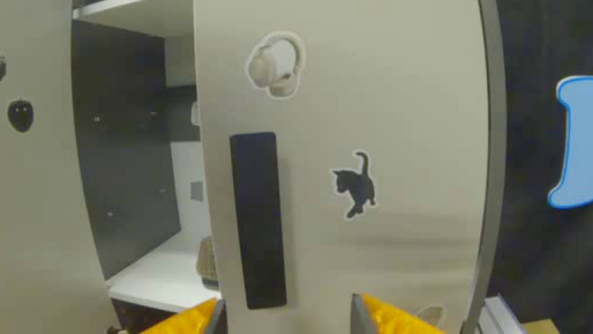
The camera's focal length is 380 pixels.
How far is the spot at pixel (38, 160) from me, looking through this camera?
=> 371 mm from the camera.
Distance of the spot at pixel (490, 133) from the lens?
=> Approximately 323 mm.
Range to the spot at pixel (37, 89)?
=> Roughly 363 mm.
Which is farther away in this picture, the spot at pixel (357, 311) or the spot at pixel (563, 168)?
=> I'd go with the spot at pixel (563, 168).
